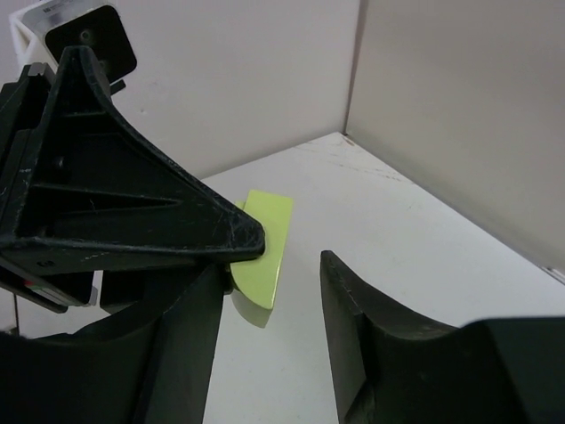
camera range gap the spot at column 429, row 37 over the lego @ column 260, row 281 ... 0.470 m.
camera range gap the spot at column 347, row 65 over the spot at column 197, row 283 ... 0.677 m.
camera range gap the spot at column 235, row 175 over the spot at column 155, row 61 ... 0.169 m.
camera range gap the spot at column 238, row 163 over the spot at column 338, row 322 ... 0.674 m.
